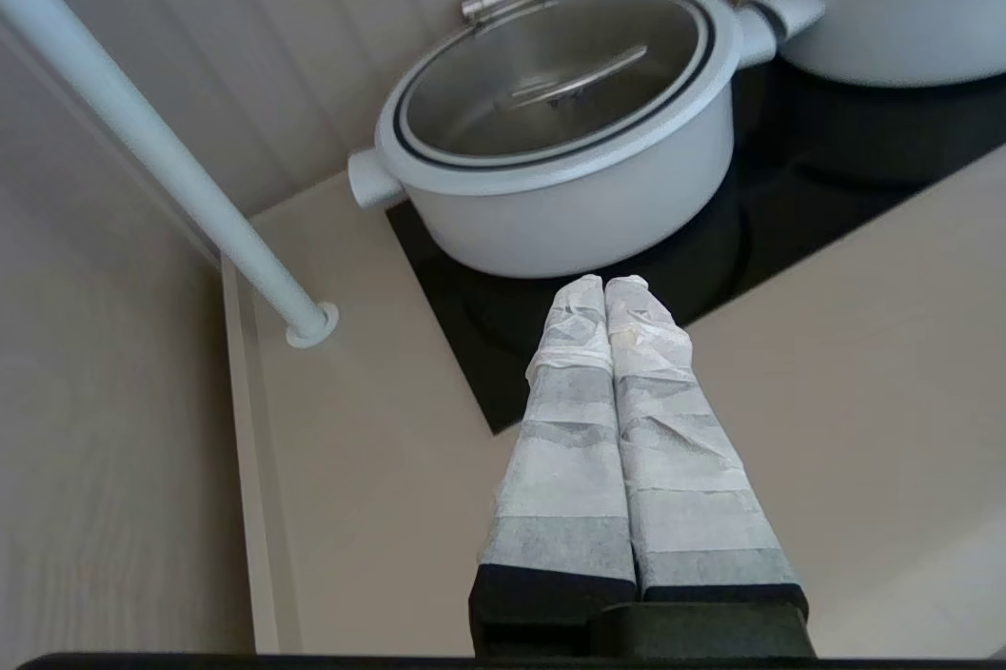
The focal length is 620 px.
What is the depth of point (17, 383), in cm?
38.0
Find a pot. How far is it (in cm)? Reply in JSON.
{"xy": [586, 92], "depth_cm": 69.1}
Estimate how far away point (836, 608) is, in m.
0.345
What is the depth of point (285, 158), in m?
0.747
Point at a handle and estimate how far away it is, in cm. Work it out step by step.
Location: (548, 90)
Edge pixels: (499, 108), (646, 54)
Size in the image = √((646 − 499)² + (108 − 54)²) = 157 px
Physical size ≈ 17.0 cm
Depth = focal length × physical size ÷ size in the image = 620 × 17.0 ÷ 157 = 67.1 cm
